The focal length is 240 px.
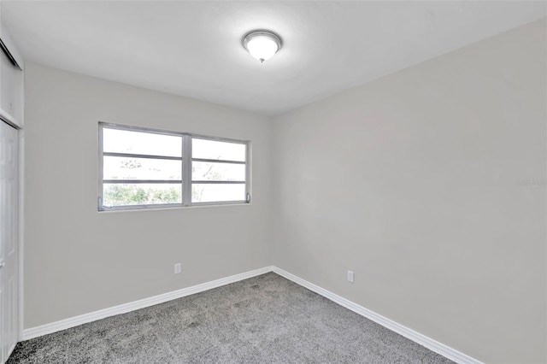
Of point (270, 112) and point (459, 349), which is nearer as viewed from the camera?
point (459, 349)

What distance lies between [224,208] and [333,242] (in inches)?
62.9

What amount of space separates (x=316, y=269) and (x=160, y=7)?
319 centimetres

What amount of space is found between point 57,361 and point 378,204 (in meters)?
3.17

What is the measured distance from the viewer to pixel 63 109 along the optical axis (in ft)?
7.98

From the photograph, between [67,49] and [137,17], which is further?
[67,49]

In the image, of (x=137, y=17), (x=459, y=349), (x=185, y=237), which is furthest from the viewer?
(x=185, y=237)

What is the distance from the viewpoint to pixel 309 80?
2.67m

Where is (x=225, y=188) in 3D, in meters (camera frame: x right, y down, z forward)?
(-0.73, 0.10, 3.70)

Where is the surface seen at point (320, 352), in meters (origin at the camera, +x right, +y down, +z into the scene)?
(0.41, 1.47, 2.11)

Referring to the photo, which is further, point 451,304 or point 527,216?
point 451,304

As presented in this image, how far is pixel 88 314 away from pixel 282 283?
2.30m

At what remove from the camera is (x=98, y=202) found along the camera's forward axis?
263 centimetres

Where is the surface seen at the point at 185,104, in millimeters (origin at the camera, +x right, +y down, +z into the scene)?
(-1151, -1006, 3182)

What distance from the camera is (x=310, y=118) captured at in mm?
3428

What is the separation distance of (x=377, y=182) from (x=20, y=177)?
3418mm

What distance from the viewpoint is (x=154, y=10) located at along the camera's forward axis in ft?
5.25

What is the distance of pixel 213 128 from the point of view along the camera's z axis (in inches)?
135

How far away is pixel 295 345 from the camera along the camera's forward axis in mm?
2199

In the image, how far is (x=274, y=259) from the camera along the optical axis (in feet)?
13.3

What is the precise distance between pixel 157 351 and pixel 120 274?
104 centimetres

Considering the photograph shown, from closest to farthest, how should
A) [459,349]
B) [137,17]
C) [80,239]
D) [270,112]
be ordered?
[137,17] < [459,349] < [80,239] < [270,112]

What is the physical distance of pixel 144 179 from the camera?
9.70 feet
